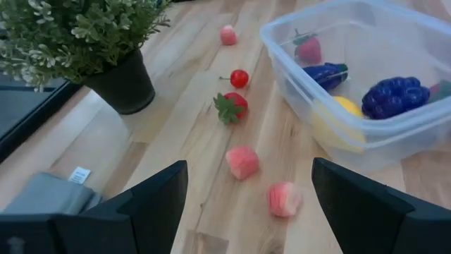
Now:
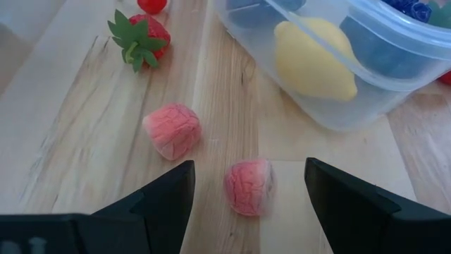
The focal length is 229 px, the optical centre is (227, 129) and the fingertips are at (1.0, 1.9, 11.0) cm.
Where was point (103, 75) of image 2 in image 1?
[207, 125]
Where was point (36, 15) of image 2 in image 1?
[176, 87]
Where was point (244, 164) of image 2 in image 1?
[279, 184]
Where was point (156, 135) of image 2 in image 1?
[232, 163]
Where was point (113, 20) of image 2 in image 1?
[216, 97]
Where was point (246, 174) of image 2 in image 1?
[278, 190]
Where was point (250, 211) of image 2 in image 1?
[279, 212]
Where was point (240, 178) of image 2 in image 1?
[274, 192]
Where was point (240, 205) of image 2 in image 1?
[273, 208]
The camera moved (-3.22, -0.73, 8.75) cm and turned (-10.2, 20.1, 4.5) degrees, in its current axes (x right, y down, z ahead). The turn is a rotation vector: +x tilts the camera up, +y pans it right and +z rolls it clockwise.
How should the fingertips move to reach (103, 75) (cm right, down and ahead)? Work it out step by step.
In image 1: (207, 125)
Lens distortion: small, but the parallax is too slight for a reliable depth
Estimated depth ≈ 16.7 cm
Right of the camera ≈ -9.2 cm
Down from the camera ≈ -4.0 cm
From the fingertips = (right, down, depth) - fingertips = (-9.2, -4.0, 16.7) - (1.0, 1.9, 11.0) = (-10.2, -5.9, 5.7) cm
If I closed now, would that point be between the fingertips? no
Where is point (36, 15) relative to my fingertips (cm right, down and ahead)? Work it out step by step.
In image 1: (176, 87)
Lens distortion: small
With the camera's turn undone = (176, 87) rotated by (10.2, -20.1, -4.5) degrees = (68, 40)
Disparity in x = 68 - 36 = 32 px
Pixels from centre = 68 - 227 = -159 px
Depth = (focal length * move right - pixels from centre * move ahead) / disparity = (229 * (-3.22) - (-159) * 8.75) / 32 = (-737.38 - (-1391.25)) / 32 = 653.87 / 32 = 20.4 cm
Right of the camera ≈ -17.2 cm
Down from the camera ≈ -10.2 cm
From the fingertips = (right, down, depth) - fingertips = (-17.2, -10.2, 20.4) - (1.0, 1.9, 11.0) = (-18.2, -12.1, 9.4) cm
If I closed now, would that point be between the fingertips? no
